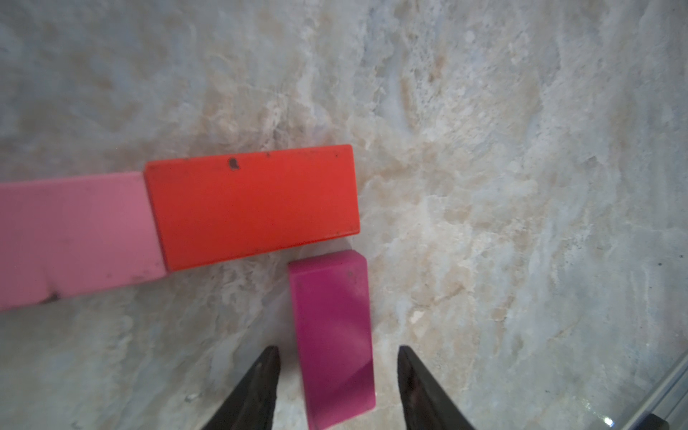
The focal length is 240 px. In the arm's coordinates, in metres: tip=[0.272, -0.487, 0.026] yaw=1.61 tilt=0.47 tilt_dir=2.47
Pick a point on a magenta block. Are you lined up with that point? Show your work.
Magenta block: at (329, 297)
Where the gripper would land: (339, 355)
Gap right in the picture: about -0.005 m
Gap up in the picture: about 0.024 m
Picture right, in the arm's axes = (cos(yaw), sin(yaw)) = (cos(1.61), sin(1.61)) = (-0.039, 0.999)
Picture up, in the arm's axes = (-sin(yaw), cos(yaw)) = (-0.999, -0.039)
Move = gap right * picture right + gap up * picture up = -0.005 * (-0.039, 0.999) + 0.024 * (-0.999, -0.039) = (-0.024, -0.006) m
Target = tip + move = (0.272, -0.487) + (-0.024, -0.006) = (0.248, -0.493) m
Distance to move = sqrt((-0.024)^2 + (-0.006)^2) = 0.025 m
Lined up (within 0.02 m)? 0.025 >= 0.02, so no
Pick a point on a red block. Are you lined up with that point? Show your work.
Red block: at (253, 204)
Where the gripper would land: (339, 355)
Gap right in the picture: about -0.030 m
Gap up in the picture: about 0.056 m
Picture right, in the arm's axes = (cos(yaw), sin(yaw)) = (cos(1.61), sin(1.61)) = (-0.039, 0.999)
Picture up, in the arm's axes = (-sin(yaw), cos(yaw)) = (-0.999, -0.039)
Move = gap right * picture right + gap up * picture up = -0.030 * (-0.039, 0.999) + 0.056 * (-0.999, -0.039) = (-0.055, -0.032) m
Target = tip + move = (0.272, -0.487) + (-0.055, -0.032) = (0.217, -0.519) m
Distance to move = sqrt((-0.055)^2 + (-0.032)^2) = 0.064 m
Lined up (within 0.02 m)? 0.064 >= 0.02, so no
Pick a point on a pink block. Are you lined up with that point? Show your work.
Pink block: at (75, 238)
Where the gripper would land: (339, 355)
Gap right in the picture: about -0.076 m
Gap up in the picture: about 0.049 m
Picture right, in the arm's axes = (cos(yaw), sin(yaw)) = (cos(1.61), sin(1.61)) = (-0.039, 0.999)
Picture up, in the arm's axes = (-sin(yaw), cos(yaw)) = (-0.999, -0.039)
Move = gap right * picture right + gap up * picture up = -0.076 * (-0.039, 0.999) + 0.049 * (-0.999, -0.039) = (-0.046, -0.078) m
Target = tip + move = (0.272, -0.487) + (-0.046, -0.078) = (0.226, -0.565) m
Distance to move = sqrt((-0.046)^2 + (-0.078)^2) = 0.091 m
Lined up (within 0.02 m)? 0.091 >= 0.02, so no
